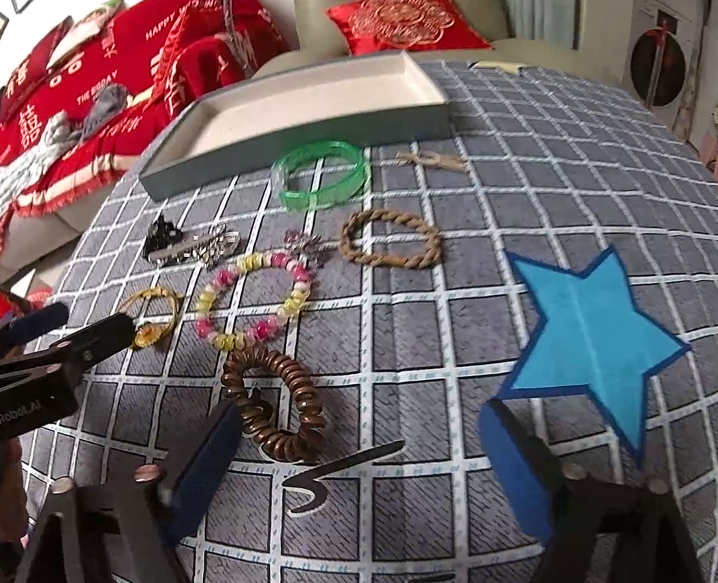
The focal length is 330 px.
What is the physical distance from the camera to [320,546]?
10.8cm

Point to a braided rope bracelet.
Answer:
(391, 239)

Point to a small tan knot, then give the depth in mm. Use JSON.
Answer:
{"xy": [433, 161], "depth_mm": 237}

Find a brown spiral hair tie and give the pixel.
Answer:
(276, 406)

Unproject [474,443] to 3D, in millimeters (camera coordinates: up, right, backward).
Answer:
(-64, 50, -125)

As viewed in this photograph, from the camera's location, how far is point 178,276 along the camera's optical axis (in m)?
0.212

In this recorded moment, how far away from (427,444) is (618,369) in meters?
0.108

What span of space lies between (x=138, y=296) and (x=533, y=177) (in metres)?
0.308

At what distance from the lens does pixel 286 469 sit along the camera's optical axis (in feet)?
0.426

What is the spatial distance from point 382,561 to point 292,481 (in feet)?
0.173

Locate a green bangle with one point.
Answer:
[322,175]

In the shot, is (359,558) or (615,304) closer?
(359,558)

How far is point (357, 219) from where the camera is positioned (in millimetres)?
204

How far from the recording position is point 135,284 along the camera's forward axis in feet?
0.715

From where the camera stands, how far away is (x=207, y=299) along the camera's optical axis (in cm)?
18.6

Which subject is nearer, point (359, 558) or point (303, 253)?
point (359, 558)

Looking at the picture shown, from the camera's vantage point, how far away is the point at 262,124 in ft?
1.088

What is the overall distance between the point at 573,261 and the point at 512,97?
10.23 inches

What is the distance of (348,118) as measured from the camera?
0.240m

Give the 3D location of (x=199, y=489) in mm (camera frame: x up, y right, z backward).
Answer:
(-51, -42, -68)

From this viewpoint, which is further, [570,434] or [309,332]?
[309,332]
